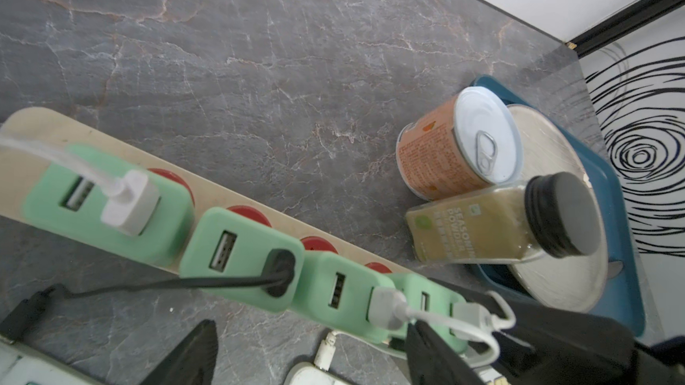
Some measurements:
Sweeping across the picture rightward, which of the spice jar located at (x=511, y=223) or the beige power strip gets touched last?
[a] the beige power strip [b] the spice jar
[b]

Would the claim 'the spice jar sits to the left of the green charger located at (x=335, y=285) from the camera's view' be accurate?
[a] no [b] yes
[a]

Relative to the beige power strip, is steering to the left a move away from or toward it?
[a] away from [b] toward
[b]

